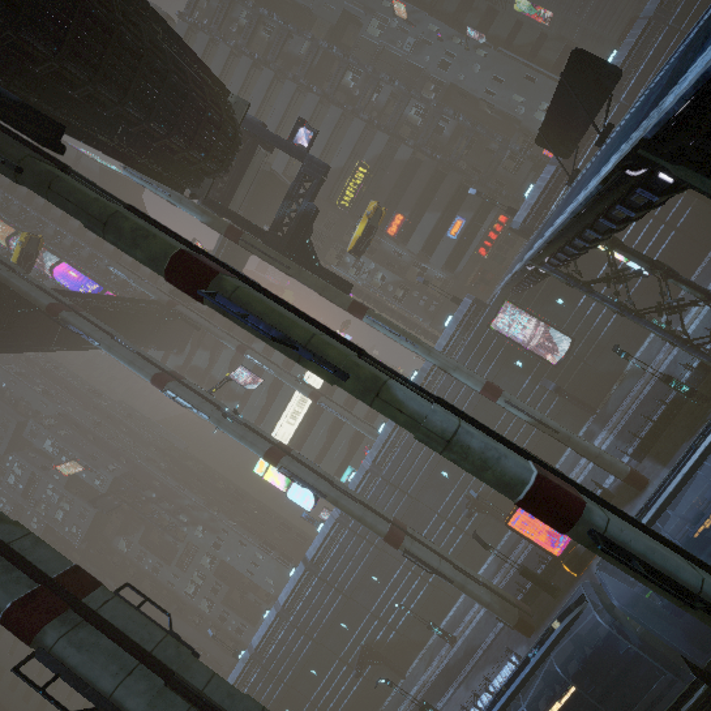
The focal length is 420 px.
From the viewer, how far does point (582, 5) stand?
42.2 meters

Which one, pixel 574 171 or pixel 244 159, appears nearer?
pixel 574 171

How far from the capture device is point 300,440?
5333 centimetres

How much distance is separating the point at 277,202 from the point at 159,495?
43203mm

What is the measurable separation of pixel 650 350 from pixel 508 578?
2036 centimetres

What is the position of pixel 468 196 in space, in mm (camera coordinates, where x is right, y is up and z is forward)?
(12011, 16584, 44066)

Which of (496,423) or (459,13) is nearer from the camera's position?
(496,423)

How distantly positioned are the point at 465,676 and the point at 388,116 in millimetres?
54590

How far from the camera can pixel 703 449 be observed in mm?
11680

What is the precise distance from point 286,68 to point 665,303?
49.7 metres

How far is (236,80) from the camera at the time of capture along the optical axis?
4952 centimetres

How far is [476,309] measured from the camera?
35.5 m

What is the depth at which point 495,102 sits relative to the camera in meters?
45.9

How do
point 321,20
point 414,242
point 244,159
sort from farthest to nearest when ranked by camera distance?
point 321,20 > point 414,242 > point 244,159

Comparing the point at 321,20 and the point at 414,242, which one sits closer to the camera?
the point at 414,242

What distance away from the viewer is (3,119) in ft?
36.5

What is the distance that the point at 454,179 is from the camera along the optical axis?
145 ft

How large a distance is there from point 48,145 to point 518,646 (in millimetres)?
31164

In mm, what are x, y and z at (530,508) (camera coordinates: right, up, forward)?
(3507, -3064, 8020)

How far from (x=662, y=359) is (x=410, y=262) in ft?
91.3

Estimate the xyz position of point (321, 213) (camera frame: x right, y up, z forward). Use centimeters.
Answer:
(-390, 1681, 5100)

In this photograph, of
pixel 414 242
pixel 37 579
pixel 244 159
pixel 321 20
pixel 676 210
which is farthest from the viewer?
pixel 321 20

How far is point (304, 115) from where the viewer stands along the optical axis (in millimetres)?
47846
